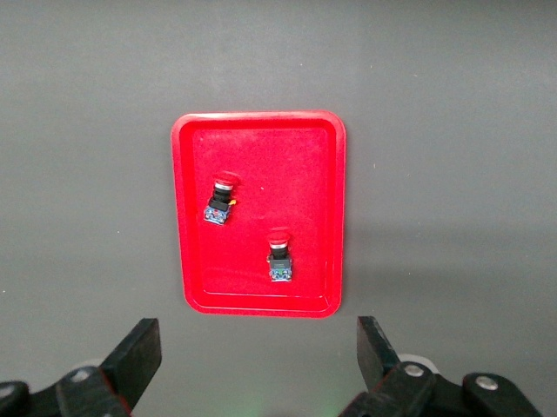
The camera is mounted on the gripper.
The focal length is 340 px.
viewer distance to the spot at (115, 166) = 56.6 centimeters
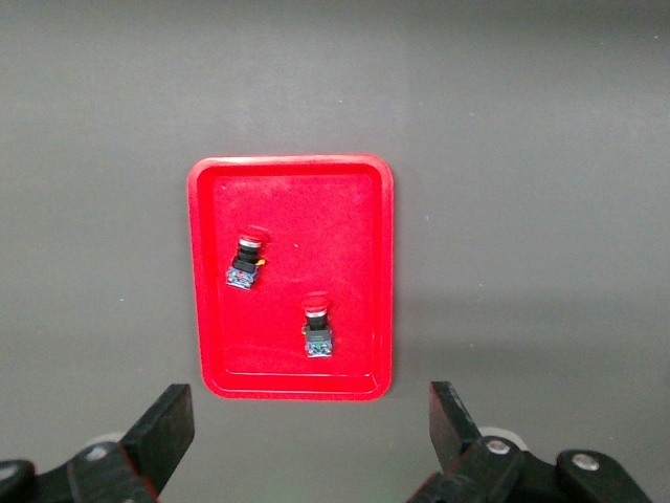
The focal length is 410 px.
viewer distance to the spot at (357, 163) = 51.5 centimeters
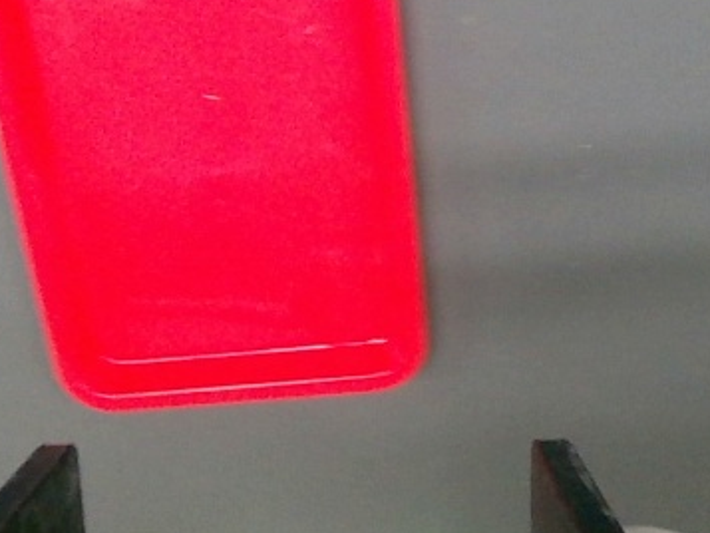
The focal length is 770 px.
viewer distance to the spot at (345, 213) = 53.9 centimeters
